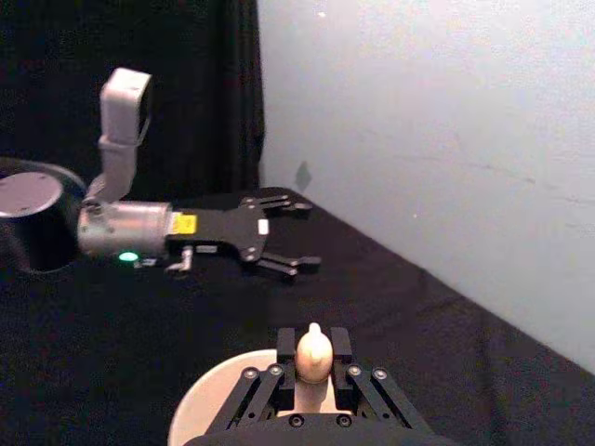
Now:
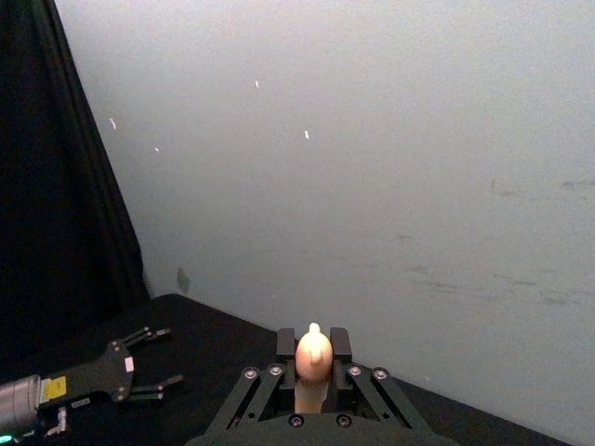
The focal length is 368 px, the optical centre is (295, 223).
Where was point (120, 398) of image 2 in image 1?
[249, 258]
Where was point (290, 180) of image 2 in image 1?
[509, 65]
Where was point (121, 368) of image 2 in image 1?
[253, 228]
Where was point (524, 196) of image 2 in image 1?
out of view
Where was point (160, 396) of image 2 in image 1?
[292, 272]
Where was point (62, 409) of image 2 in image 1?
[188, 248]
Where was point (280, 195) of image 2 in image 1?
[482, 85]
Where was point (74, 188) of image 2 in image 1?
[217, 50]
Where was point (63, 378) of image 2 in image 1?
[194, 217]
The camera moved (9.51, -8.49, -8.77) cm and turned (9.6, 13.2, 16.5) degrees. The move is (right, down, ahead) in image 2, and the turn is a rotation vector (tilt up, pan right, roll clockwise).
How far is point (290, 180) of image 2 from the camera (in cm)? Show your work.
Match in image 1: (509, 65)
Lens distortion: small
With the camera's turn undone = (509, 65) rotated by (-9.6, -13.2, -16.5) degrees = (363, 108)
Shift in x = 363 − 290 = 73 px
Pixels from centre = 363 − 295 = 68 px
Depth = (focal length × move right − pixels from centre × move ahead) / shift = (368 × 9.51 − 68 × (-8.77)) / 73 = (3499.68 − (-596.36)) / 73 = 4096.04 / 73 = 56.1 cm
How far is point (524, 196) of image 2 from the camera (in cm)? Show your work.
Match in image 1: out of view, so can't triangulate
Depth by eye ≈ 35.1 cm
